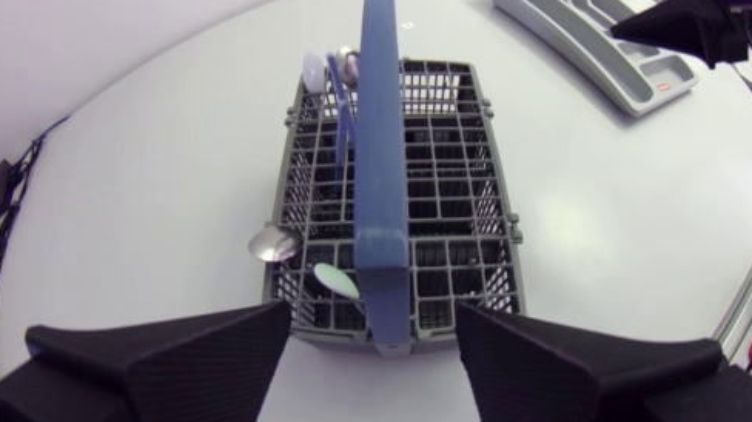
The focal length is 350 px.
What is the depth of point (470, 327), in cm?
9.7
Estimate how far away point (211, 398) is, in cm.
6.2
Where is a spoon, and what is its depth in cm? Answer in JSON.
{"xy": [276, 244], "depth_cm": 20.7}
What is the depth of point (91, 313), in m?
0.309
